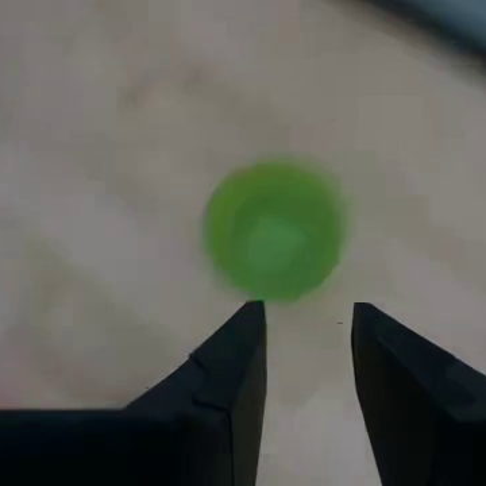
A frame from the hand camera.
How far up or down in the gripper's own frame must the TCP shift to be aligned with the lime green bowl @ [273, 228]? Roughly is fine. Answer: 3 inches down
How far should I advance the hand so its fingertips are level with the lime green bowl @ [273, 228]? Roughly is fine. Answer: About 12 inches
